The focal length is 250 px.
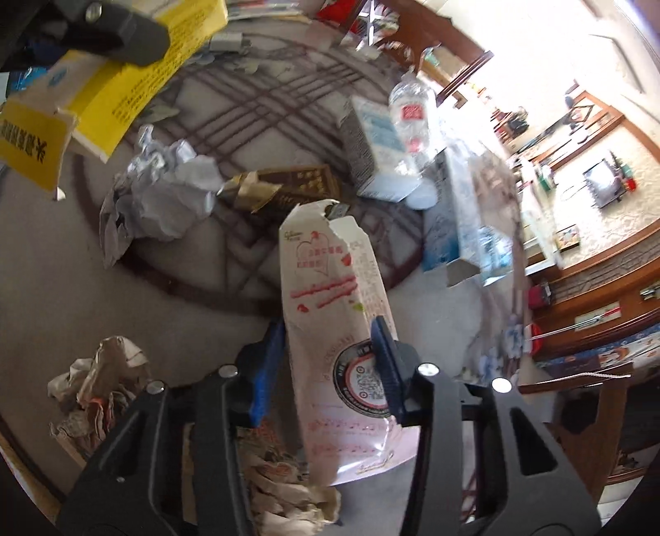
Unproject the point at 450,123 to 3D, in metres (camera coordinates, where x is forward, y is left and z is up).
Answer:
(0.421, -0.249, 0.276)

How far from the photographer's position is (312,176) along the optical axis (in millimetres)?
182

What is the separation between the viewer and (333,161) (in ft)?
0.734

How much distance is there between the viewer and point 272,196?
5.60 inches

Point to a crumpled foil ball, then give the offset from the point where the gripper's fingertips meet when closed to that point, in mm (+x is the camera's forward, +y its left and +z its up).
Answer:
(164, 193), offset (-33, 76, 66)

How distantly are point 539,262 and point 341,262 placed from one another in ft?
7.220

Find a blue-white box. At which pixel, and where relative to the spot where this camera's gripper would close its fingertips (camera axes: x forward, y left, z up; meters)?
[375,149], offset (0.068, -0.039, 0.129)

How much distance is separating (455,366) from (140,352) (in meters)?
0.241

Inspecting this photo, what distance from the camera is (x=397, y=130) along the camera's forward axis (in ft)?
0.748

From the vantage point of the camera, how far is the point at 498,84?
309.9cm

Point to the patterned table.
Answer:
(198, 288)

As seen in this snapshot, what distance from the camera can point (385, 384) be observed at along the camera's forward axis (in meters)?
0.085

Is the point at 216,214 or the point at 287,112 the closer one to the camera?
the point at 216,214

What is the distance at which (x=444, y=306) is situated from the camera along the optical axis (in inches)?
8.64

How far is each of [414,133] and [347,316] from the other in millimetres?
207

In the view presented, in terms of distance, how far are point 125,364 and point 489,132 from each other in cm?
452.9

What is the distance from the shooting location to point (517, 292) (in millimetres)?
303

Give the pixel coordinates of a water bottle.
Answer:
(412, 115)

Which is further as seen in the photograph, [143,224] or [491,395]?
[143,224]

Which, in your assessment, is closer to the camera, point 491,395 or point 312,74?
point 491,395

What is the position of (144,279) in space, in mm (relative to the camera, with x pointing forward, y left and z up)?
(124, 111, -13)

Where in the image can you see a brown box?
[288,185]
